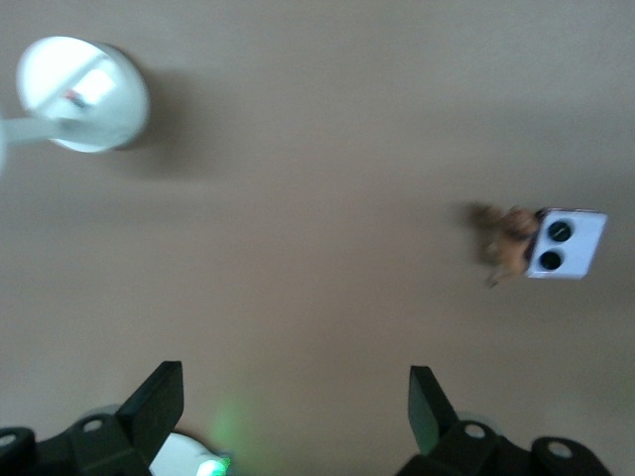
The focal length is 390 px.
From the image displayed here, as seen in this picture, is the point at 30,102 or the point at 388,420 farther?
the point at 388,420

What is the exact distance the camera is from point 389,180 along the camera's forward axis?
465mm

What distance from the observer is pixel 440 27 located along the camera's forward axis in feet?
1.302

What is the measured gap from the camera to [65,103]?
1.350 feet

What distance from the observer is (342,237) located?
1.633 feet

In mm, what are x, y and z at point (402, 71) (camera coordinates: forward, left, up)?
(416, -89, 185)

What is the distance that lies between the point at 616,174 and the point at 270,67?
0.419 m

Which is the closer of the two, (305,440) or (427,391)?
(427,391)

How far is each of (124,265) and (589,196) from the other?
1.995 feet

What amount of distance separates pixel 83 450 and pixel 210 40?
0.422 meters

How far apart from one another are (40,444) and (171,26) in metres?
0.427

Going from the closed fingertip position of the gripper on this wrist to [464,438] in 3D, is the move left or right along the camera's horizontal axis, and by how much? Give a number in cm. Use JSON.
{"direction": "right", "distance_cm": 4.9}

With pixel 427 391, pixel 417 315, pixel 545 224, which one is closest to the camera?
pixel 427 391

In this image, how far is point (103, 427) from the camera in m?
0.104

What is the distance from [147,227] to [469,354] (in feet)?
1.598

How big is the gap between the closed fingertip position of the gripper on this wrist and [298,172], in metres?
0.337

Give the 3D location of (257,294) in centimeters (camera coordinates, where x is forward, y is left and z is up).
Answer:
(53.8, 8.8, -7.2)

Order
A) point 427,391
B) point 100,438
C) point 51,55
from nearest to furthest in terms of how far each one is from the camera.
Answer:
point 100,438 → point 427,391 → point 51,55

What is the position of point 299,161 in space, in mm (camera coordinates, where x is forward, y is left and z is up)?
(461, 26, 97)

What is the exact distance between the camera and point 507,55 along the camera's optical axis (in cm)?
40.4

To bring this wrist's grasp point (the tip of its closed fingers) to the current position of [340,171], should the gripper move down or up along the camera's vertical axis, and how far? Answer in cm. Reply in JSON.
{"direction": "up", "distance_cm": 14.8}

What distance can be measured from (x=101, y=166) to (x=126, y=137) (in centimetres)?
6.9

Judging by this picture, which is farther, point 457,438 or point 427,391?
point 427,391

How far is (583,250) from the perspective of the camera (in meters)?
0.465

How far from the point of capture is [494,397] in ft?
1.940

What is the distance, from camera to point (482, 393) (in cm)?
58.9

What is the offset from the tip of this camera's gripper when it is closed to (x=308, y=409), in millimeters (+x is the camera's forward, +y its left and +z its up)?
(457, 10, -208)
